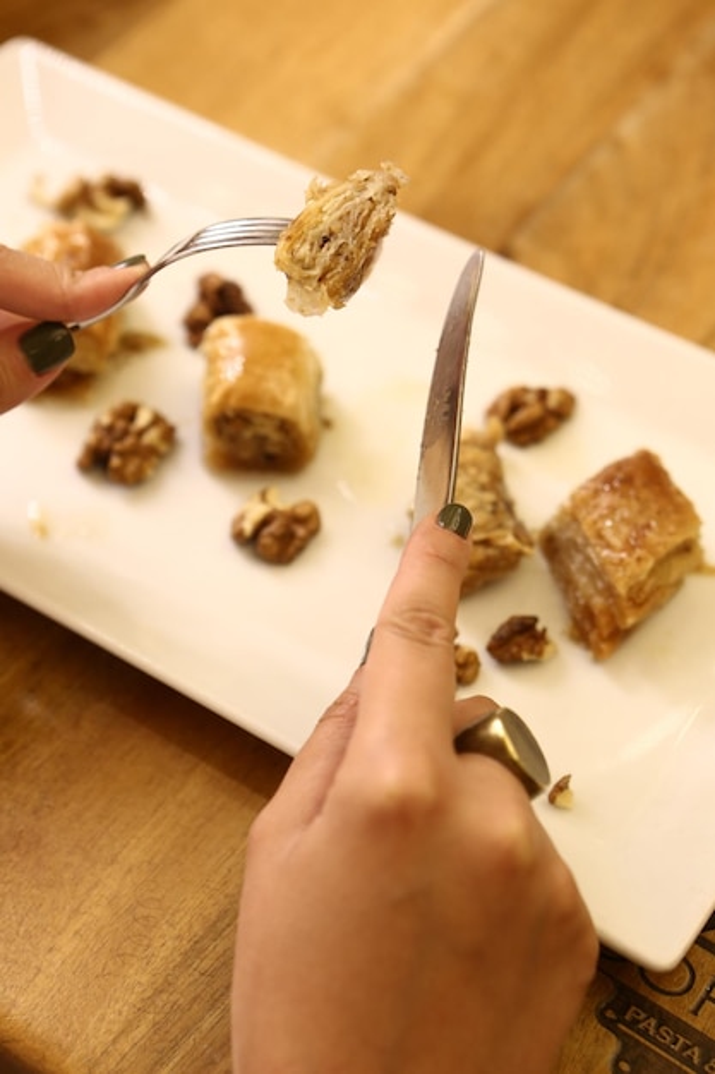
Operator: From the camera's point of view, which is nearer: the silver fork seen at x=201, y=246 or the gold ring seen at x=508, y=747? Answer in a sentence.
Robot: Looking at the silver fork seen at x=201, y=246 and the gold ring seen at x=508, y=747, what sits nearer the lens is the gold ring.
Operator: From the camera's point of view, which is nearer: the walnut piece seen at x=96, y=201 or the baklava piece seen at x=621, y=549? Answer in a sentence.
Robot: Looking at the walnut piece seen at x=96, y=201 and the baklava piece seen at x=621, y=549, what sits nearer the lens is the baklava piece.
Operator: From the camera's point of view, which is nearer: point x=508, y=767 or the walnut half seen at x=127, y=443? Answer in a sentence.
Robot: Looking at point x=508, y=767 and the walnut half seen at x=127, y=443, what sits nearer the lens is point x=508, y=767.
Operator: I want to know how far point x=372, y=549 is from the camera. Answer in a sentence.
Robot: The camera is separated from point x=372, y=549 by 53.0 cm.
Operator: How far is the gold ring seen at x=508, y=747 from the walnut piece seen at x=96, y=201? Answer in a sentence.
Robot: Taking depth into account, the gold ring seen at x=508, y=747 and the walnut piece seen at x=96, y=201 are 26.3 cm apart.
